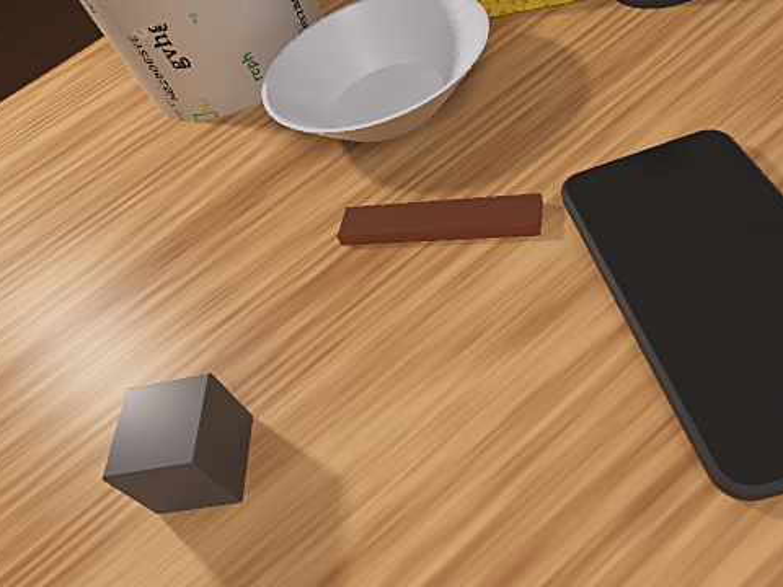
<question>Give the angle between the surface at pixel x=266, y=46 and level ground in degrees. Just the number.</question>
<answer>89</answer>
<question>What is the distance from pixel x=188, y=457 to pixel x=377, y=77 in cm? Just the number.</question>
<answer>24.6</answer>
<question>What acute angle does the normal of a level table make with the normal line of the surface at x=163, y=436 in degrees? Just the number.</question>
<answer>0</answer>
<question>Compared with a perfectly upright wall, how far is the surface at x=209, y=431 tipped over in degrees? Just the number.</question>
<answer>1</answer>
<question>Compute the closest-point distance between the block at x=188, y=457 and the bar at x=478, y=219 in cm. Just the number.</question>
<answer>8.9</answer>
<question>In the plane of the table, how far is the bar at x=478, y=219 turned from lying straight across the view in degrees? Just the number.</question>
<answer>12</answer>
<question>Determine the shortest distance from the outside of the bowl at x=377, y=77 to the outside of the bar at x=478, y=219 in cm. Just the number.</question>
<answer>3.4</answer>
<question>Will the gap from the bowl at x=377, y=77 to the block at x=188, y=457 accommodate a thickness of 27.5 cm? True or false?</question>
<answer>False</answer>
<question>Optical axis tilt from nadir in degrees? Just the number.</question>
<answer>42</answer>
